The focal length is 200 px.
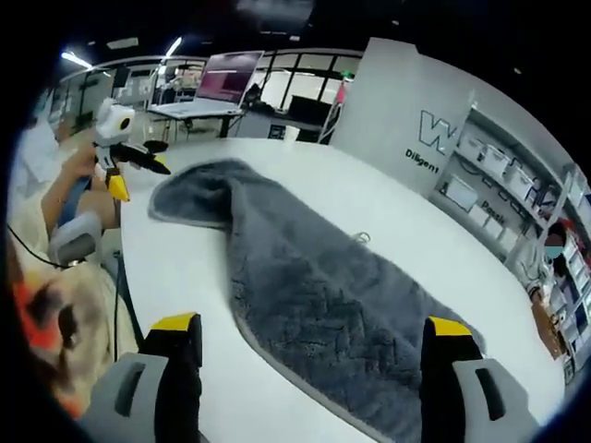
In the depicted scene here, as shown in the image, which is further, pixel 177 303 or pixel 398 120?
pixel 398 120

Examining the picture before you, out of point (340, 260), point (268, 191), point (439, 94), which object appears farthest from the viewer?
point (439, 94)

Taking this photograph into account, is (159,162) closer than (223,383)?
No

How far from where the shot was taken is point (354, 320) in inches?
7.22

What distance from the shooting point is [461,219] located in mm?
1737

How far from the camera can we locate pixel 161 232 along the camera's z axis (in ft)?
0.744

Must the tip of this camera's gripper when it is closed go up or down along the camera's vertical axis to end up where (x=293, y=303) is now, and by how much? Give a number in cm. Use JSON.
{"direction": "down", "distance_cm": 2.3}

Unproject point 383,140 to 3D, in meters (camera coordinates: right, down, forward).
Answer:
(1.106, -1.271, 2.423)

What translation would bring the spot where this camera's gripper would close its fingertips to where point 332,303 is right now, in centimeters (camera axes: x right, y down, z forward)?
(1.7, 2.2, 6.8)

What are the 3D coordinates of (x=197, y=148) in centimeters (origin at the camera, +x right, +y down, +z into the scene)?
(-35.9, -27.1, 53.3)

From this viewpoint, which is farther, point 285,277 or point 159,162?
point 159,162

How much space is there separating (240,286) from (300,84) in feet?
15.564

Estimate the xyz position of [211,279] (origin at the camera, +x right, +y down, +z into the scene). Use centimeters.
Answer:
(-11.0, 5.7, 20.4)

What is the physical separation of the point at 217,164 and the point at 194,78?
4566 mm

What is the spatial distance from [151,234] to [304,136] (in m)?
2.853

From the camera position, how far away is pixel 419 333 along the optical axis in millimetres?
211

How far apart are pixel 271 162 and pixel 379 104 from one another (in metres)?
2.559

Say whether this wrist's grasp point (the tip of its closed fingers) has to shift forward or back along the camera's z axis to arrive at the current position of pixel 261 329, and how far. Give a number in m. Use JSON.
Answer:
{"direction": "forward", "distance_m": 0.042}

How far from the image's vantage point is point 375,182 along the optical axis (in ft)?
2.624

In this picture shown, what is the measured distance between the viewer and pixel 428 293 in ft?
0.942

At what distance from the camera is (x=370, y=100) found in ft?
7.399

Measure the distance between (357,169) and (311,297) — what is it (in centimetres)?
81.7

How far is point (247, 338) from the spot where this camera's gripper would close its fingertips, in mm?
88

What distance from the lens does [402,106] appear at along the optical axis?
2086mm

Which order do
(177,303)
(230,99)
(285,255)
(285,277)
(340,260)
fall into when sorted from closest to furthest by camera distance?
(177,303) < (285,277) < (285,255) < (340,260) < (230,99)

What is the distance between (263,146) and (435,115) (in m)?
2.529

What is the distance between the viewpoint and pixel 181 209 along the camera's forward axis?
0.890 feet
